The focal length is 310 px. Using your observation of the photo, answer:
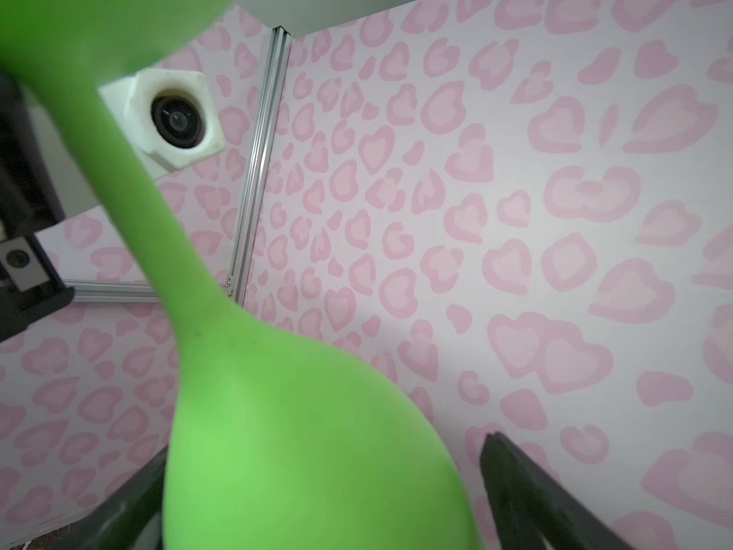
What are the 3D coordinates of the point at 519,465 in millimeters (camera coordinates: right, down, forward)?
(38, 46, 82)

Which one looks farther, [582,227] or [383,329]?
[383,329]

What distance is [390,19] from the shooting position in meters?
0.53

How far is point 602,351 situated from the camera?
1.137 ft

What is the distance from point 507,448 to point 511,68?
1.527ft

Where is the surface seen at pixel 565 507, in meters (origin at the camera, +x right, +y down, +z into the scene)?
(0.042, 0.047, 0.071)

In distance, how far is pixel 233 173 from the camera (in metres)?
0.66

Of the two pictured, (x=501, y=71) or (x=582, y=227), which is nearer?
(x=582, y=227)

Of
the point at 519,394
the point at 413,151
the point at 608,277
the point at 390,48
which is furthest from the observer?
the point at 390,48

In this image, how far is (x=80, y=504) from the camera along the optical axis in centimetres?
55.2

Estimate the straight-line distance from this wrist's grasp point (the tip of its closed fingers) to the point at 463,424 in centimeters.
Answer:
37.3

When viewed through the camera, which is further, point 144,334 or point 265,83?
point 265,83

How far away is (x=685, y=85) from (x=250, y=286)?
713 millimetres

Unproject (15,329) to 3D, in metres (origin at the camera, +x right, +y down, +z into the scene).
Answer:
(-0.114, 0.017, 0.089)

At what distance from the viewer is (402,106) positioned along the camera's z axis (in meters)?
0.51

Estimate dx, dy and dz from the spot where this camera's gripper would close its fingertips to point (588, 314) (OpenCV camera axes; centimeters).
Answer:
(24.6, -1.1, 26.2)

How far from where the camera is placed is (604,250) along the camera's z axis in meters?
0.35

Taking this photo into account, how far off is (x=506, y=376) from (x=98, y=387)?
704 millimetres

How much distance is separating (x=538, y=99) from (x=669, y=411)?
1.112 ft

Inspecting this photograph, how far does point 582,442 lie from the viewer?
1.139 feet

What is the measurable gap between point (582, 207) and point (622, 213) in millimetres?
35

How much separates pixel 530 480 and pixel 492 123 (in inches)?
17.30

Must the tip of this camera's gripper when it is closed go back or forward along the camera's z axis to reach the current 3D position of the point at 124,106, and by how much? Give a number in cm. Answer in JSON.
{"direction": "forward", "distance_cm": 1.9}

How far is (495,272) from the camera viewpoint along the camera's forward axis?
0.41m

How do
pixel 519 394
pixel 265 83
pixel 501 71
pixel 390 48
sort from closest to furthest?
1. pixel 519 394
2. pixel 501 71
3. pixel 390 48
4. pixel 265 83

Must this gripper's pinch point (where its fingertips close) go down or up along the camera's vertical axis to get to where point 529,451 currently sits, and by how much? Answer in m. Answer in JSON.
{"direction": "down", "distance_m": 0.139}

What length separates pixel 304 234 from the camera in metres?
0.61
